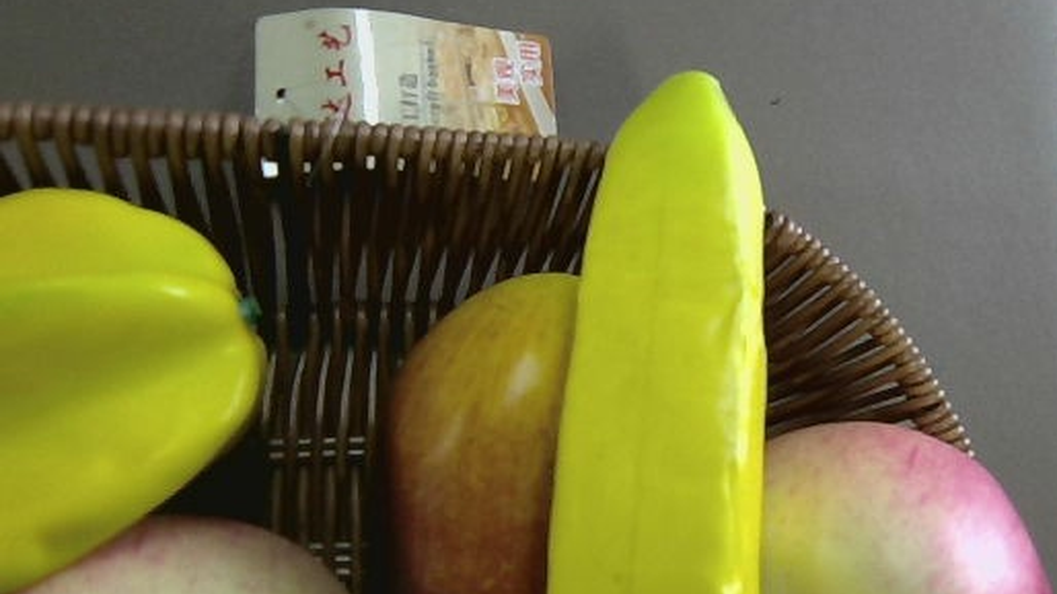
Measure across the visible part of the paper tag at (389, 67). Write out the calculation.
True size ≈ 7.2 cm
Edges: (255, 59), (551, 78)
Size in pixels = √((551 − 255)² + (78 − 59)²) = 297 px
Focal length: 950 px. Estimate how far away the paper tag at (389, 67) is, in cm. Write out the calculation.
Distance from the camera = focal length × true size ÷ size in pixels = 950 × 7.2 ÷ 297 = 23.0 cm
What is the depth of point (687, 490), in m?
0.15
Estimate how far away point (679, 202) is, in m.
0.17
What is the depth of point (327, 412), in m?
0.22
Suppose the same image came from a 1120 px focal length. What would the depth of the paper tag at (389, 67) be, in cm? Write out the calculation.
Distance from the camera = focal length × true size ÷ size in pixels = 1120 × 7.2 ÷ 297 = 27.2 cm
